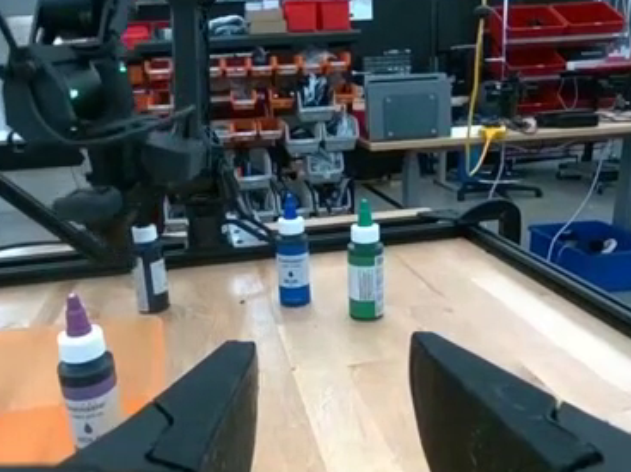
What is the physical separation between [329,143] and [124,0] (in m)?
1.743

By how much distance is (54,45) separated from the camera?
1.500 ft

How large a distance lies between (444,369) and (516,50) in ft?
13.715

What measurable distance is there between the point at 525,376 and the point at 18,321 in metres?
0.508

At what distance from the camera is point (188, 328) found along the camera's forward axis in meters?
0.549

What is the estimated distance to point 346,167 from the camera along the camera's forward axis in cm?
235.0

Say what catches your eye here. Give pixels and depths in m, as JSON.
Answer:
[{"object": "purple-capped dropper bottle", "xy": [86, 373], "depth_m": 0.299}]

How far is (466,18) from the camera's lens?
12.295 ft

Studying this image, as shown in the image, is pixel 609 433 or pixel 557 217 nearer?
pixel 609 433

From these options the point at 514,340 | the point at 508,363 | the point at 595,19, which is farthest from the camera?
the point at 595,19

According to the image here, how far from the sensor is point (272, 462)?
35.0 centimetres

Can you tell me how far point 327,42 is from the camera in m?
2.161

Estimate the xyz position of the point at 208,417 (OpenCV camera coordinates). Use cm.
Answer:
(-1.3, 2.3, 6.8)

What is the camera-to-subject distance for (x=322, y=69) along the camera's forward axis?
2168 mm

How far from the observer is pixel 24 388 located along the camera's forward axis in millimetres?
418

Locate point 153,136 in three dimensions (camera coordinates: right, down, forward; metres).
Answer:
(-0.155, -0.095, 0.524)

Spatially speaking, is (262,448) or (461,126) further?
(461,126)

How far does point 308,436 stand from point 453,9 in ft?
12.497
